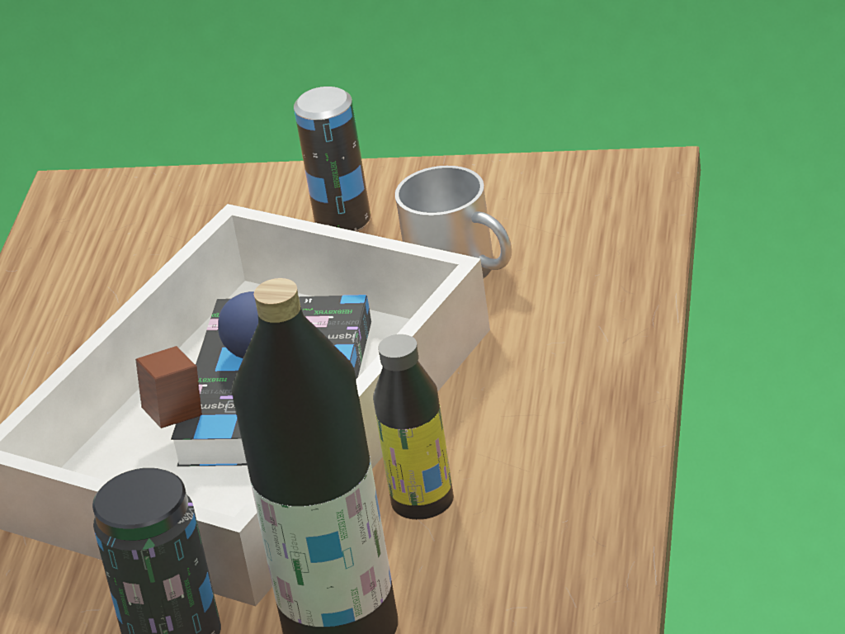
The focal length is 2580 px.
> depth of the spot at <279, 577>
Approximately 1.88 m.
> Between the spot at <279, 577> and the bottle located at <411, 432>, how far is it?
Approximately 0.17 m.
> distance from camera to the can located at <332, 158>?
Approximately 2.33 m.
> Can you tell how far the spot at <446, 318> is from the camera?
Approximately 2.16 m.
